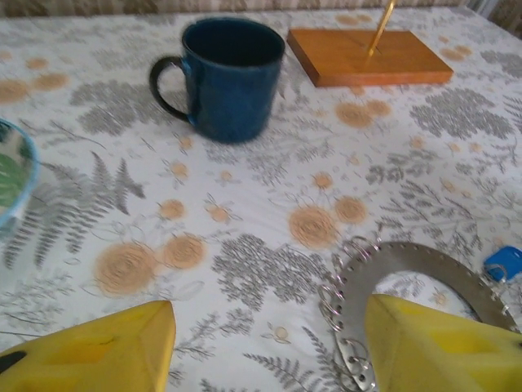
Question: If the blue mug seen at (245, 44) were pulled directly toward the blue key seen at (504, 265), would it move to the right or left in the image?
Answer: right

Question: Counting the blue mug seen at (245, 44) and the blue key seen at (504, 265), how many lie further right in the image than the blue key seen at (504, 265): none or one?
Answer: none

